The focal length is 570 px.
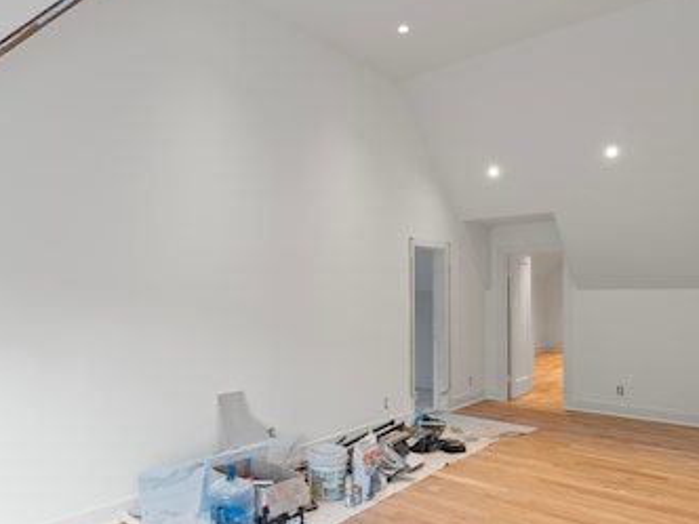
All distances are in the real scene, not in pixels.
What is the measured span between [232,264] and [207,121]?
1061mm

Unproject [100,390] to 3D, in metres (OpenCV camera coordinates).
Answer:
(-1.56, 0.80, 3.38)

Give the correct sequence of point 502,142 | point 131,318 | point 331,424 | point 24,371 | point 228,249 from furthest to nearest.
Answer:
point 502,142 > point 331,424 > point 228,249 > point 131,318 > point 24,371

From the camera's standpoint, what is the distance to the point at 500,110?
19.4 ft

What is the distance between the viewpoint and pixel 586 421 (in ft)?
21.3

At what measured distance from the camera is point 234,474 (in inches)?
139

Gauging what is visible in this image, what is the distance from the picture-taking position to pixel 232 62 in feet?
14.2

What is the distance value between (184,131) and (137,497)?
248cm

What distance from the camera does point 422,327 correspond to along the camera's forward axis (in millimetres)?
7467

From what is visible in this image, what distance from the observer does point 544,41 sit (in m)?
5.22

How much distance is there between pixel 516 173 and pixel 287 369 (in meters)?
3.38

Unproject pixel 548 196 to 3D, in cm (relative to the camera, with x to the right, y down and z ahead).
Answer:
(209, -68, 642)

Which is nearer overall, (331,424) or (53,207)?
(53,207)

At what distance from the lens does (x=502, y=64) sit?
553cm

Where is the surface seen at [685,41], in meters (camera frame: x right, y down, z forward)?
(2.56, -1.69, 4.77)

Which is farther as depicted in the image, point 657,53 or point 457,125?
point 457,125

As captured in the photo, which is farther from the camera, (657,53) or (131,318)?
(657,53)

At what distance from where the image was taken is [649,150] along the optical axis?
18.3 feet

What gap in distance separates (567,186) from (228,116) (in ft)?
12.1

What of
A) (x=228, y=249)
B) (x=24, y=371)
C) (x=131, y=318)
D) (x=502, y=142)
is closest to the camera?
(x=24, y=371)

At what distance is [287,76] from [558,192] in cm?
321

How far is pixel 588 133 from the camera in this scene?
18.7 feet

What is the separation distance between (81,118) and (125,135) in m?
0.30
